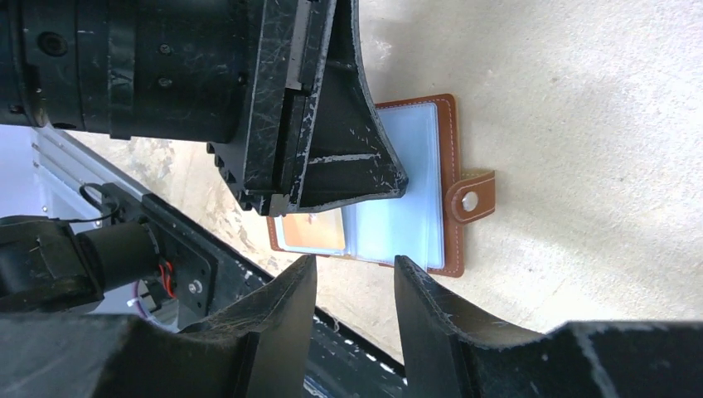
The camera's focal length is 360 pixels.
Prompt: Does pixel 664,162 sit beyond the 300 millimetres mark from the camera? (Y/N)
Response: N

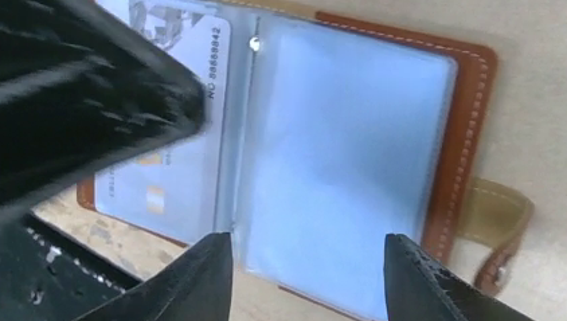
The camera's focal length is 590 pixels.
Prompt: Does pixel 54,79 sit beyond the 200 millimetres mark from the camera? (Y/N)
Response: N

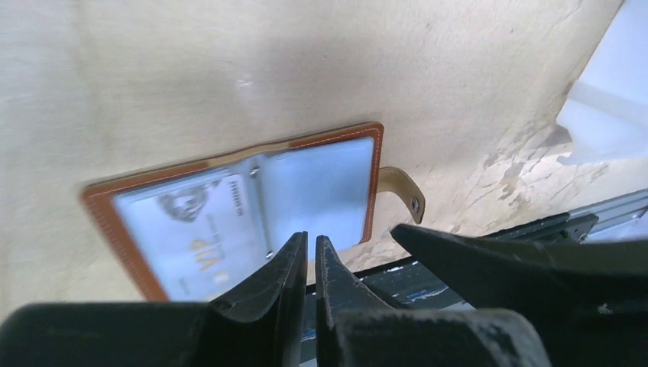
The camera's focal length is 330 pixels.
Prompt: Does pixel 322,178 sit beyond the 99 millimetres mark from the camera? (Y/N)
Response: Y

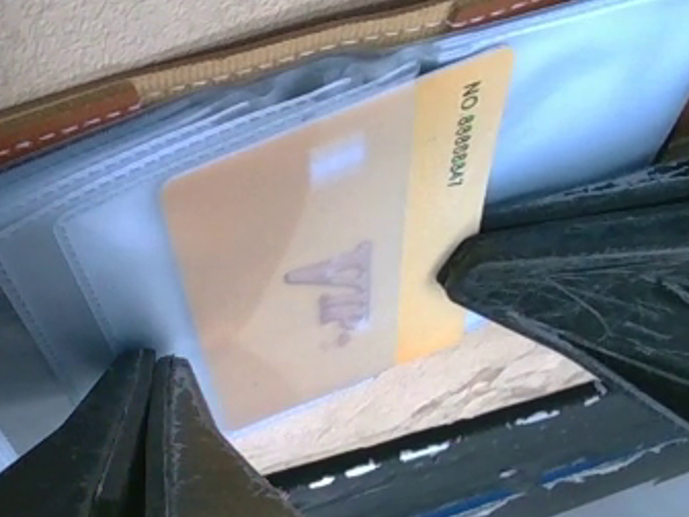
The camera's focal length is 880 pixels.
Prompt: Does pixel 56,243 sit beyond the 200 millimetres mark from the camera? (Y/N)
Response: N

